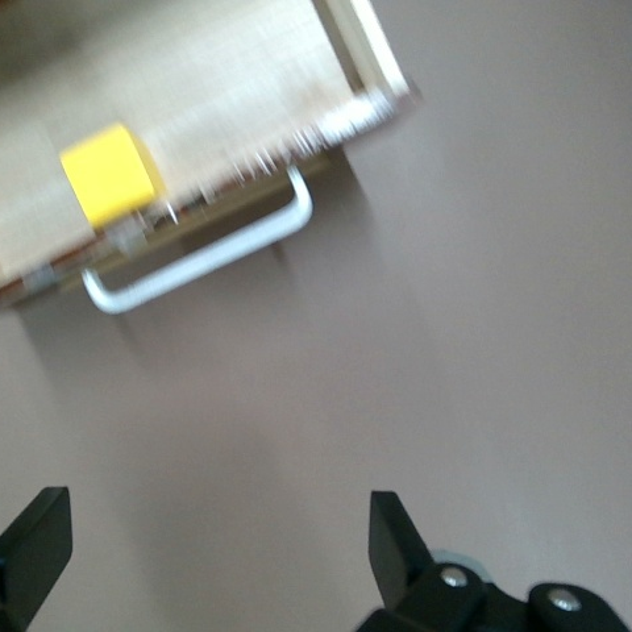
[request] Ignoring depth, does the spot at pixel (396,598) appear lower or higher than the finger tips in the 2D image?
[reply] lower
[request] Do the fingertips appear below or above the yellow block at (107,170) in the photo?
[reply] below
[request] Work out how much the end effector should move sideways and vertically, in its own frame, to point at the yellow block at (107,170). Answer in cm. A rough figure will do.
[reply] left: 8, then up: 13
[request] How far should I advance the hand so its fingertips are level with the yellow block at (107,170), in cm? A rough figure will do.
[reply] 18
